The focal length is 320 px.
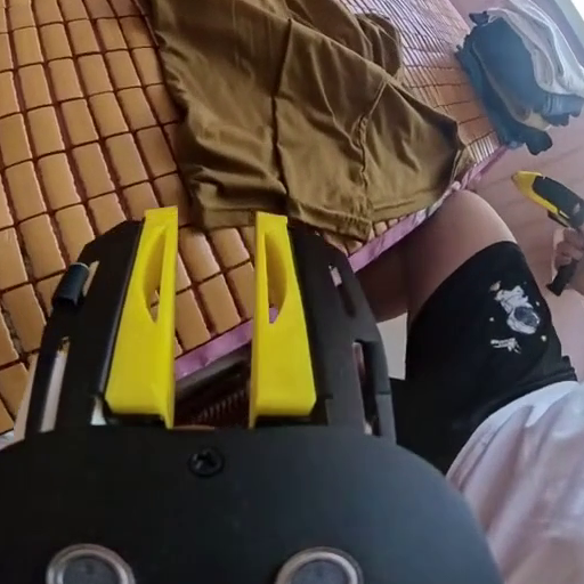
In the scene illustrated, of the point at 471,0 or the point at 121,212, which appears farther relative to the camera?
the point at 471,0

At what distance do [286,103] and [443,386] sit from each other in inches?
16.63

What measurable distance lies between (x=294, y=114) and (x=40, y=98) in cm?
27.0

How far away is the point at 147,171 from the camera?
0.776 feet

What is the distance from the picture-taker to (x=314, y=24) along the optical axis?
32.4 cm

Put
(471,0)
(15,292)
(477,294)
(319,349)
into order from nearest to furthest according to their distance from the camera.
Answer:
1. (319,349)
2. (15,292)
3. (477,294)
4. (471,0)

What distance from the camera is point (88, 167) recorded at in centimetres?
20.6

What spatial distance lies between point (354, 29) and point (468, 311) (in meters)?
0.427

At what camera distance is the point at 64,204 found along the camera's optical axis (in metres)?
0.196

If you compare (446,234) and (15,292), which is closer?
(15,292)

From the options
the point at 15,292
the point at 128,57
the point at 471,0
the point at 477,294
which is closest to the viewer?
the point at 15,292

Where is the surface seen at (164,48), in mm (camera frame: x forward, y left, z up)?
(244, 122, 245)

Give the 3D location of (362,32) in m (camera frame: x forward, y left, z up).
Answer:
(0.334, -0.114, 0.330)

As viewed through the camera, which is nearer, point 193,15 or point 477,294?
point 193,15

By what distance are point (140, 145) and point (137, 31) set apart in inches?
5.56

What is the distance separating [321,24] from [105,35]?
10.91 inches

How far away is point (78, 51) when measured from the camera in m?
0.192

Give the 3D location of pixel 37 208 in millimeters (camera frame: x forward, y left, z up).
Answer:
(183, 189, 54)

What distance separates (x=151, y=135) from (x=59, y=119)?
3.29 inches

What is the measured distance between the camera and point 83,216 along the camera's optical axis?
20.5 cm

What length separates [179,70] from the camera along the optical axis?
0.252 metres

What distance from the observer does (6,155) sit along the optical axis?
165mm

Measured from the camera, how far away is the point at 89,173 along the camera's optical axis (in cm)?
20.7
